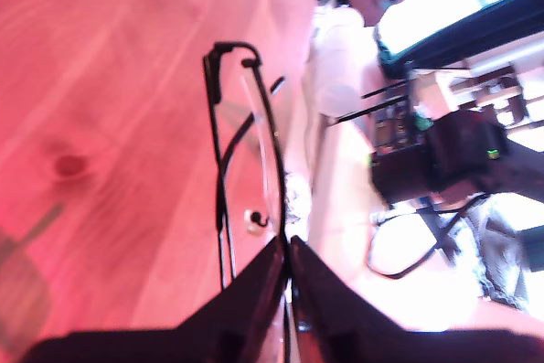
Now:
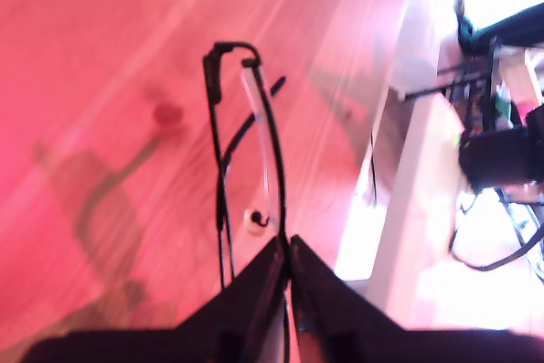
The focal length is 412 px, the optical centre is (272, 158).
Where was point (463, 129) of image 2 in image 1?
[372, 150]
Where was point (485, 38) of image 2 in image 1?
[402, 62]
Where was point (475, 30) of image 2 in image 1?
[393, 55]
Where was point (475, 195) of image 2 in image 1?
[389, 209]
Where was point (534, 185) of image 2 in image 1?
[435, 194]
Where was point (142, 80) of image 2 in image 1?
[41, 136]
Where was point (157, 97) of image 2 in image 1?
[58, 150]
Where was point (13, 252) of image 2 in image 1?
out of view
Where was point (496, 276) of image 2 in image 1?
[417, 281]
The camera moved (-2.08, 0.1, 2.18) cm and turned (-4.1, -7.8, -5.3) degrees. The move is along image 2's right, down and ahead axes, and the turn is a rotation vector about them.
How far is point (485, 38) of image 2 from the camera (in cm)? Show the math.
Same point in image 1: (402, 62)
Lens distortion: small
With the camera's turn undone = (402, 62) rotated by (4.1, 7.8, 5.3) degrees = (481, 40)
Shift in x = 481 − 485 = -4 px, too small to triangulate
Depth by eye ≈ 322.7 cm
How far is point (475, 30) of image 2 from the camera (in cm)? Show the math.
Same point in image 1: (393, 55)
Lens distortion: small
With the camera's turn undone = (393, 55) rotated by (4.1, 7.8, 5.3) degrees = (471, 32)
Shift in x = 471 − 475 = -4 px, too small to triangulate
Depth by eye ≈ 331.2 cm
